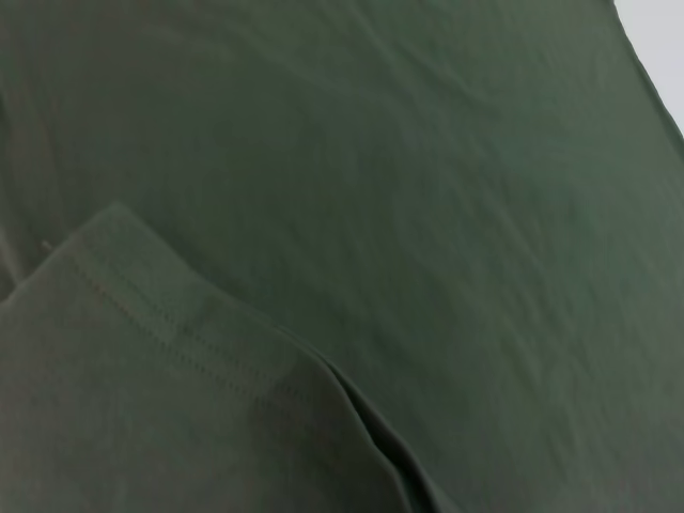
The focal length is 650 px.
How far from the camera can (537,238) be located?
1.214ft

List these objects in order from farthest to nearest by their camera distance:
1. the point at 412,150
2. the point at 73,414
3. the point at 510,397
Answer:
the point at 412,150 → the point at 510,397 → the point at 73,414

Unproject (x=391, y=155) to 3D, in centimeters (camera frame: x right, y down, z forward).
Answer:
(3.0, -5.6, 34.4)

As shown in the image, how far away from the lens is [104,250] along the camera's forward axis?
231mm

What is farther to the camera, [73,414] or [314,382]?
[314,382]

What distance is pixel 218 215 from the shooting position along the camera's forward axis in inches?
10.45

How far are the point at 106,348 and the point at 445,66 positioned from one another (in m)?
0.291

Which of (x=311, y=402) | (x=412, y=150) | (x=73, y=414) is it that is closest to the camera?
(x=73, y=414)

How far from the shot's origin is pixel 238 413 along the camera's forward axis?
22.6 cm

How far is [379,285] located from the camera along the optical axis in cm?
28.9

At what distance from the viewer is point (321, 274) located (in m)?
0.276

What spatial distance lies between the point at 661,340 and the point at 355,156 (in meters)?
0.208

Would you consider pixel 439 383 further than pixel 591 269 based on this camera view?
No

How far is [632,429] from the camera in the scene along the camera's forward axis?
0.324 m

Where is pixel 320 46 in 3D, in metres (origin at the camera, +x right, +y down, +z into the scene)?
(-0.008, -0.118, 0.361)

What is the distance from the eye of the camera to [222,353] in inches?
9.21

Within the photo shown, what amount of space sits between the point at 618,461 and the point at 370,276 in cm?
14.7

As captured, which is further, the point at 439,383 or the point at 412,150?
the point at 412,150

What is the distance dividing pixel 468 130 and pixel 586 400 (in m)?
0.169

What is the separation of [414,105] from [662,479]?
0.766ft

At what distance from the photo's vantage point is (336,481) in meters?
0.232

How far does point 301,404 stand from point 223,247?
0.227 ft

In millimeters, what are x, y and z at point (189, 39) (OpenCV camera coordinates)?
(-69, -105, 311)
